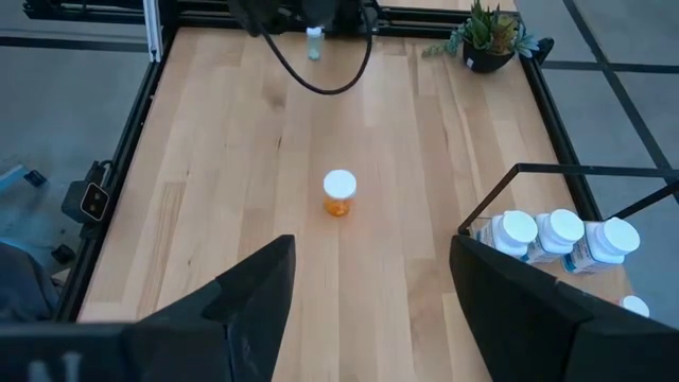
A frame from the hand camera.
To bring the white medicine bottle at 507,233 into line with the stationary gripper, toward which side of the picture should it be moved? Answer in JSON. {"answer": "left"}
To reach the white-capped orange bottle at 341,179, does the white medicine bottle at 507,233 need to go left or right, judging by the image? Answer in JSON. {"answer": "left"}
